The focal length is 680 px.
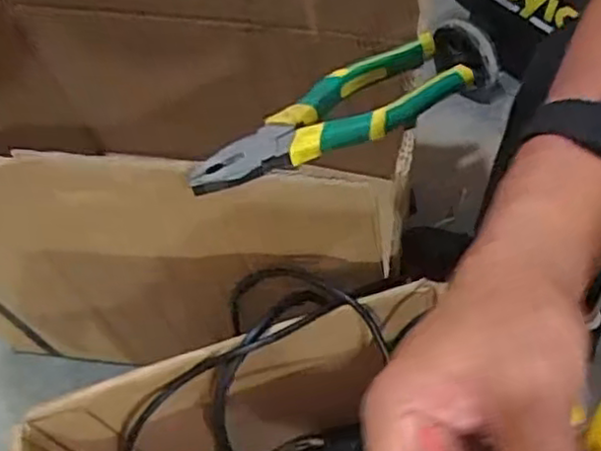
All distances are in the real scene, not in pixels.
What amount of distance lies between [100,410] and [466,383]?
1.186 ft

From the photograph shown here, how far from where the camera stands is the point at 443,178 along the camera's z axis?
95.9cm

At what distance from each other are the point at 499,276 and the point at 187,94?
0.660m

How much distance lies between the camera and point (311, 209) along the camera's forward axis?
0.491 meters

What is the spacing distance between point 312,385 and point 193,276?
0.443 ft

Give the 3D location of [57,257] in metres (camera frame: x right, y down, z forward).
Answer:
(-0.192, 0.027, 0.599)

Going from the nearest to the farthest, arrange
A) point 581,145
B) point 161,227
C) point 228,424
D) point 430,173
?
point 581,145 → point 161,227 → point 228,424 → point 430,173

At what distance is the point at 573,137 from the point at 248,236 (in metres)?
0.300

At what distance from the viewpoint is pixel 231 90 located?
837mm

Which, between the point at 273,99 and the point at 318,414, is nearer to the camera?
the point at 318,414

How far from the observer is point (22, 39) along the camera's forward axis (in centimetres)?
80.4

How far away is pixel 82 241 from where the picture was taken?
22.42 inches

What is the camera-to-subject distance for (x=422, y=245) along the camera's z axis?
0.767m

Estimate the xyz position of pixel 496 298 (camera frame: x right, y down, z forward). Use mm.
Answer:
(68, 25, 229)

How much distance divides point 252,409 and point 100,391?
13.9 centimetres

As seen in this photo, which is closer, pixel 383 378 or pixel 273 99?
pixel 383 378

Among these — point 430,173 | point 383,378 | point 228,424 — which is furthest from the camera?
point 430,173

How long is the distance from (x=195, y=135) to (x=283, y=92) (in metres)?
0.140

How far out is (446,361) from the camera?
22.0cm

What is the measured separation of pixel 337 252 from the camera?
530mm

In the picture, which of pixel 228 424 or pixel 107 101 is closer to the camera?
pixel 228 424

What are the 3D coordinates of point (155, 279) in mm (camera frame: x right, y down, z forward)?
(-120, 48, 613)

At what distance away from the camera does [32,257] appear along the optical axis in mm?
602
